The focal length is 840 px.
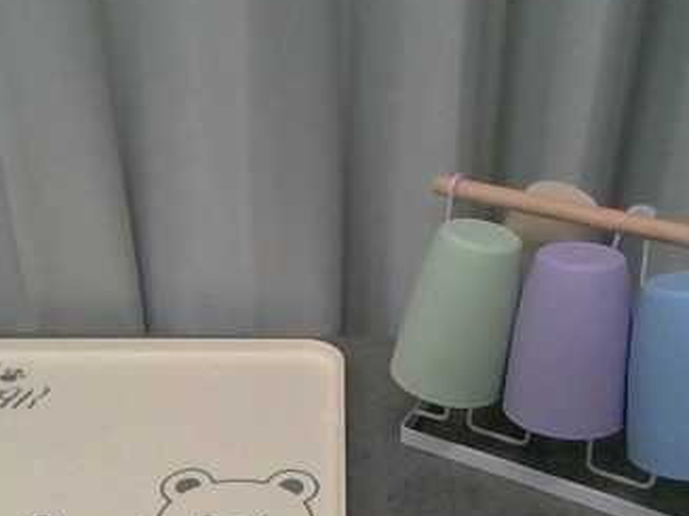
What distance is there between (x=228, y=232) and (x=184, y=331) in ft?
0.36

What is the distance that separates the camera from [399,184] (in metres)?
0.71

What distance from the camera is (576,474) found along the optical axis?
0.56 meters

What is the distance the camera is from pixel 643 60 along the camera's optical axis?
69.7 cm

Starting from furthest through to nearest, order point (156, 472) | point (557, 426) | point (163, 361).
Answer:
1. point (163, 361)
2. point (156, 472)
3. point (557, 426)

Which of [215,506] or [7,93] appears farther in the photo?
[7,93]

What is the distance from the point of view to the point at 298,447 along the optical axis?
59.2cm

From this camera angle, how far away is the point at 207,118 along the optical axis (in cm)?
66.3

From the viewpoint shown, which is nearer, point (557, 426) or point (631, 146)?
point (557, 426)

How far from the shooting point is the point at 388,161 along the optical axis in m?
0.70

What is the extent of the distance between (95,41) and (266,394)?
29.7cm

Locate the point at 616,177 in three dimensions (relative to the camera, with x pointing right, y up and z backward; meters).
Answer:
(0.231, 0.067, -0.732)

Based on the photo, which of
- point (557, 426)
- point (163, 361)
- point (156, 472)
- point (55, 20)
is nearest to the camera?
point (557, 426)

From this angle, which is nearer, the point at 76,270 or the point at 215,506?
the point at 215,506

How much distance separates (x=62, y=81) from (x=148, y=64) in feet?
0.22

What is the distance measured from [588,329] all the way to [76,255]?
1.414 feet

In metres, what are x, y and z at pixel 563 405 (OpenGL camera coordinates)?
(0.134, -0.091, -0.513)

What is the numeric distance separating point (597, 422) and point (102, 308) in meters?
0.44

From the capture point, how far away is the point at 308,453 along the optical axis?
0.59 metres

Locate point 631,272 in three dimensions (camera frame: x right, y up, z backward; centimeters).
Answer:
(18.2, -1.0, -54.1)

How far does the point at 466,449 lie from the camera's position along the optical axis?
0.58m

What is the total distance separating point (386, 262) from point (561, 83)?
0.20 metres

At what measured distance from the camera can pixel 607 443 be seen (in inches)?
22.92
